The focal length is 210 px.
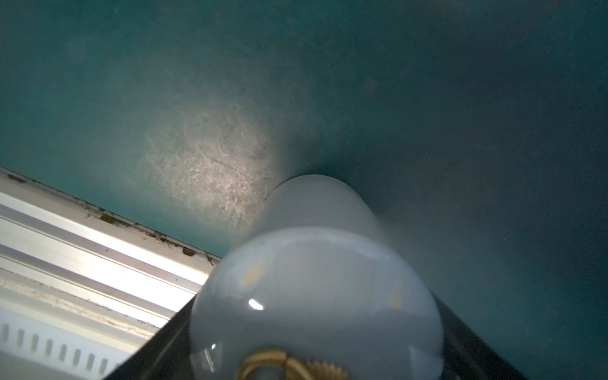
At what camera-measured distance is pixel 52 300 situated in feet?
0.527

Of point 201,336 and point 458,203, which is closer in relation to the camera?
point 201,336

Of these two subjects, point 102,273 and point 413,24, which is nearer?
point 413,24

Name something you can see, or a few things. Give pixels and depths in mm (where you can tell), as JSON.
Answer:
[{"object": "pale blue tea canister", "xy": [315, 280]}, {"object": "aluminium rail", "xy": [82, 243], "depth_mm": 152}]

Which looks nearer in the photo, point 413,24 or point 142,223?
point 413,24

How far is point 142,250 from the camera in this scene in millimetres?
155

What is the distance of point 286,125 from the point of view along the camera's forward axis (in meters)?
0.140

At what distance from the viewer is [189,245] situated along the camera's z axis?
0.517 ft

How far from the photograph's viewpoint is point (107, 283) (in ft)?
0.521

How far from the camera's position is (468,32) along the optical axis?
0.130m

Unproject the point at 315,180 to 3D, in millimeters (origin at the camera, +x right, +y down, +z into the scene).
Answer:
(7, -1, 133)

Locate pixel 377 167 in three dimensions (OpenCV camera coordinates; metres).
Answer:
(0.051, -0.009, 0.147)

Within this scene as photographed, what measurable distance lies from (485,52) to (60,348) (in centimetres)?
36.8

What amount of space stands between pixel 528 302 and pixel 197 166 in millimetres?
274

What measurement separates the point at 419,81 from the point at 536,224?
0.135 m

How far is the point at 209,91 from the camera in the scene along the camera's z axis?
134mm

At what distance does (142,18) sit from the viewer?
0.125m

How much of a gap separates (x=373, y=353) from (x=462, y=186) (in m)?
0.136
